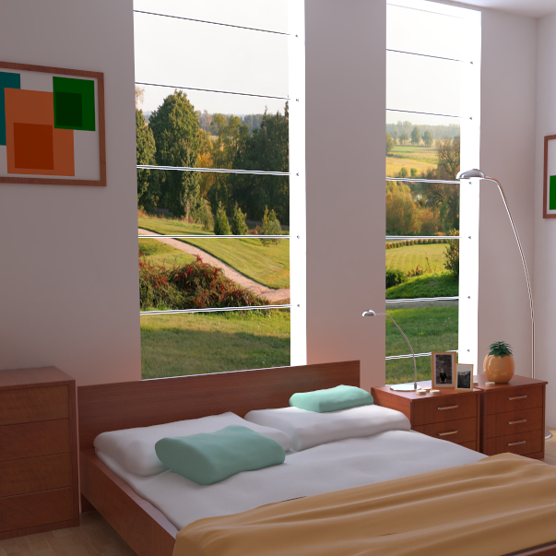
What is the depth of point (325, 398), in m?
3.91
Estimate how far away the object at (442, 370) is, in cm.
425.2
